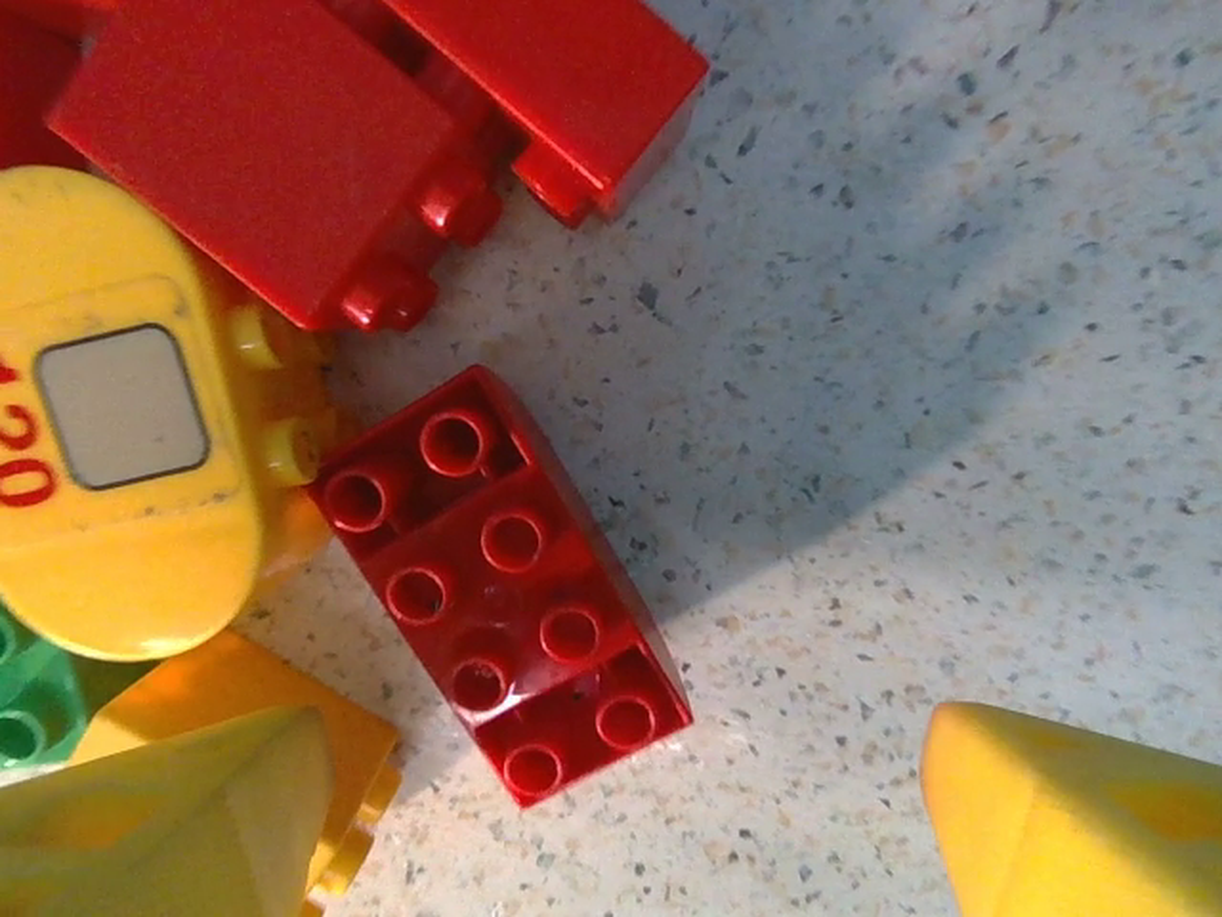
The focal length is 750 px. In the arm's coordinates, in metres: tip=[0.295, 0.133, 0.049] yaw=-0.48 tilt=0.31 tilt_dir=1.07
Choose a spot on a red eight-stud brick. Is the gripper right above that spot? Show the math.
Red eight-stud brick: pixel (501, 583)
Going straight down, the gripper lands at: (623, 681)
Offset right in the picture ≈ -0.018 m
Offset up in the picture ≈ 0.014 m
Picture right, in the arm's axes = (cos(yaw), sin(yaw)) = (cos(-0.48), sin(-0.48)) = (0.887, -0.462)
Picture up, in the arm's axes = (-sin(yaw), cos(yaw)) = (0.462, 0.887)
Move = offset right * picture right + offset up * picture up = -0.018 * (0.887, -0.462) + 0.014 * (0.462, 0.887) = (-0.009, 0.021) m
Goal = tip + move = (0.295, 0.133) + (-0.009, 0.021) = (0.286, 0.154) m
Distance to move = sqrt((-0.009)^2 + 0.021^2) = 0.023 m
Lined up (within 0.02 m)? 0.023 >= 0.02, so no
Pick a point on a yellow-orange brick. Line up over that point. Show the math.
Yellow-orange brick: pixel (287, 688)
Going straight down, the gripper lands at: (623, 681)
Offset right in the picture ≈ -0.058 m
Offset up in the picture ≈ -0.009 m
Picture right, in the arm's axes = (cos(yaw), sin(yaw)) = (cos(-0.48), sin(-0.48)) = (0.887, -0.462)
Picture up, in the arm's axes = (-sin(yaw), cos(yaw)) = (0.462, 0.887)
Move = offset right * picture right + offset up * picture up = -0.058 * (0.887, -0.462) + (-0.009) * (0.462, 0.887) = (-0.056, 0.019) m
Goal = tip + move = (0.295, 0.133) + (-0.056, 0.019) = (0.239, 0.152) m
Distance to move = sqrt((-0.056)^2 + 0.019^2) = 0.059 m
Lined up before the move (within 0.02 m)? 0.059 >= 0.02, so no
